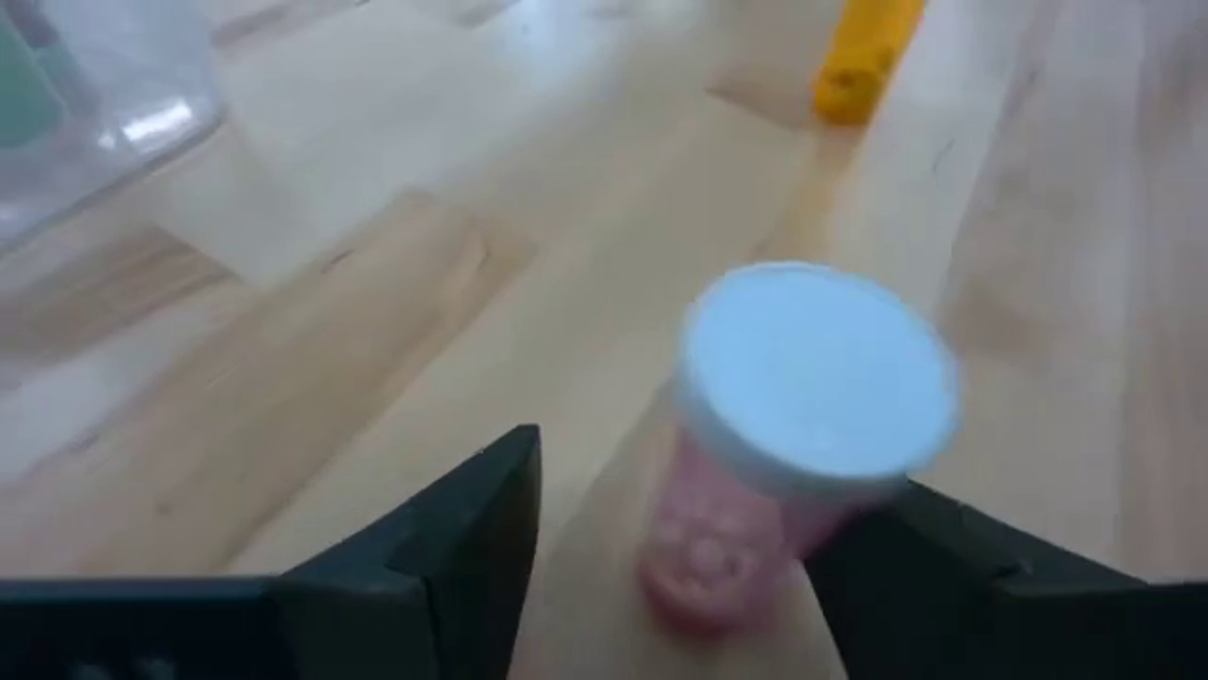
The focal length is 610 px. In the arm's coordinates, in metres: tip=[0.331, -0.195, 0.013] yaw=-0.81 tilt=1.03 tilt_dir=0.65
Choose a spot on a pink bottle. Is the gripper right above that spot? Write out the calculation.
Pink bottle: at (784, 454)
Going straight down, the gripper lands at: (665, 452)
Gap right in the picture: about -0.002 m
Gap up in the picture: about -0.025 m
Picture right, in the arm's axes = (cos(yaw), sin(yaw)) = (cos(-0.81), sin(-0.81)) = (0.689, -0.724)
Picture up, in the arm's axes = (-sin(yaw), cos(yaw)) = (0.724, 0.689)
Move = gap right * picture right + gap up * picture up = -0.002 * (0.689, -0.724) + (-0.025) * (0.724, 0.689) = (-0.019, -0.016) m
Goal = tip + move = (0.331, -0.195) + (-0.019, -0.016) = (0.312, -0.211) m
Length of the move = sqrt((-0.019)^2 + (-0.016)^2) = 0.025 m
Lined up (within 0.02 m)? 0.025 >= 0.02, so no
